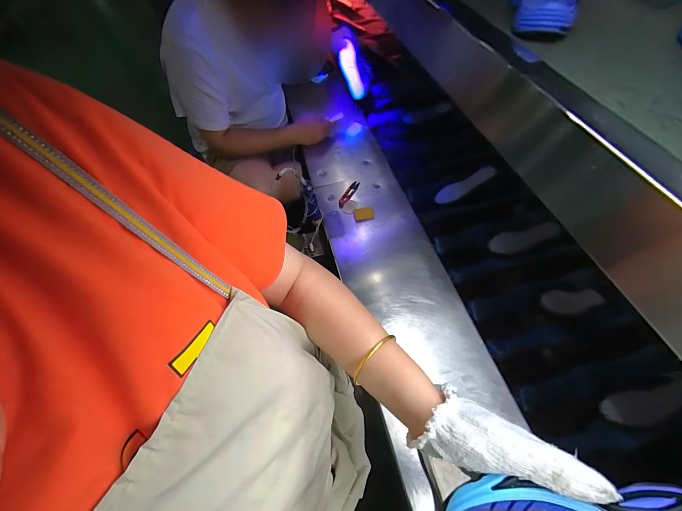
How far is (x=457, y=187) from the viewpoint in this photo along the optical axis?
860 millimetres

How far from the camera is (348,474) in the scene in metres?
0.38

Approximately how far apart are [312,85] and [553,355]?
1.22m

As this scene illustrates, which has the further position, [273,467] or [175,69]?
[175,69]

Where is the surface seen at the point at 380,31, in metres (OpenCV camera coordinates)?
(0.197, -1.118, 1.470)

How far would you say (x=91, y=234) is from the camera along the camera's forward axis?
144 mm

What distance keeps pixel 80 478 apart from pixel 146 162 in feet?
0.52

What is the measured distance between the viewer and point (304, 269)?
1.080 ft

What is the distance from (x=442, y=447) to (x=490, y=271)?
582mm

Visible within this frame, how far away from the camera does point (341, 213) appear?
0.81 m

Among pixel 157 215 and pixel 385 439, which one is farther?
pixel 385 439

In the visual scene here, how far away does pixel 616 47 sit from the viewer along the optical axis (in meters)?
0.37

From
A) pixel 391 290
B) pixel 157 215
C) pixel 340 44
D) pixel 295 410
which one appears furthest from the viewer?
pixel 340 44

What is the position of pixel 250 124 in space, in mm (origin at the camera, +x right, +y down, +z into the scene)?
(-296, -428, 962)

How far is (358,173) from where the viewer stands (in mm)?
897

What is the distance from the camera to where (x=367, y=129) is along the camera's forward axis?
1.02m

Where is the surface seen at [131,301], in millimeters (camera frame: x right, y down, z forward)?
(-106, 23, 149)

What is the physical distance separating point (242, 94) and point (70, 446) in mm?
998

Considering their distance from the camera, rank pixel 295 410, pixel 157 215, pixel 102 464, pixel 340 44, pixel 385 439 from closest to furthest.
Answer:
pixel 102 464
pixel 157 215
pixel 295 410
pixel 385 439
pixel 340 44

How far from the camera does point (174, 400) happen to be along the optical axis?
0.16 meters

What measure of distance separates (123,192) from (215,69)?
0.81m

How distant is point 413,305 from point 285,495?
1.583 ft

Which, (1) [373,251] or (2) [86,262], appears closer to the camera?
(2) [86,262]
